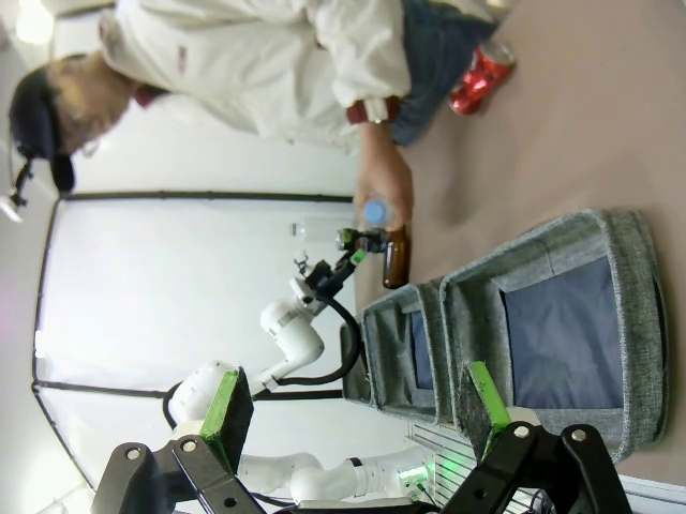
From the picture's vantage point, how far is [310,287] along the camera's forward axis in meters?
0.978

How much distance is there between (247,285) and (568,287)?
140.2cm

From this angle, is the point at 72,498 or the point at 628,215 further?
the point at 72,498

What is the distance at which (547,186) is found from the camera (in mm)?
423

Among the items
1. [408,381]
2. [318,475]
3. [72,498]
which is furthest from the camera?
[72,498]

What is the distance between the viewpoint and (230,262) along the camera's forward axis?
163.5 cm

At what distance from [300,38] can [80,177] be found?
155.7 centimetres

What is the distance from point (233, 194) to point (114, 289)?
70.5 cm

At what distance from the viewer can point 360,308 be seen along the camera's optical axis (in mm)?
1219

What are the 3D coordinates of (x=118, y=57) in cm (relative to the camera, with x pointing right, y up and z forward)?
(-40.3, 37.1, 54.1)

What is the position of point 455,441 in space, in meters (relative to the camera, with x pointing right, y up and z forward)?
(0.277, -0.441, 0.874)

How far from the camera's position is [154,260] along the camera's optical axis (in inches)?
62.48

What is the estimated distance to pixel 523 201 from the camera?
1.539ft

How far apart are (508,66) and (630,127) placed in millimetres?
220

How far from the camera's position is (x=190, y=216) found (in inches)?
65.77

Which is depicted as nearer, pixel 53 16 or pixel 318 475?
pixel 318 475

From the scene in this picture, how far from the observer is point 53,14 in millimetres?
1151

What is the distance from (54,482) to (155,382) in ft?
3.477

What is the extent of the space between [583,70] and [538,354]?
341 millimetres

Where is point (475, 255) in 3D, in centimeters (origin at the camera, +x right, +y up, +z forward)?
(20.7, 1.5, 59.0)

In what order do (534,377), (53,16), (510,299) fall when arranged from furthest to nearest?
(53,16)
(510,299)
(534,377)

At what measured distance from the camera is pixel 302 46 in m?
0.583

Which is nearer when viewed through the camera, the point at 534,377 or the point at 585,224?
the point at 585,224
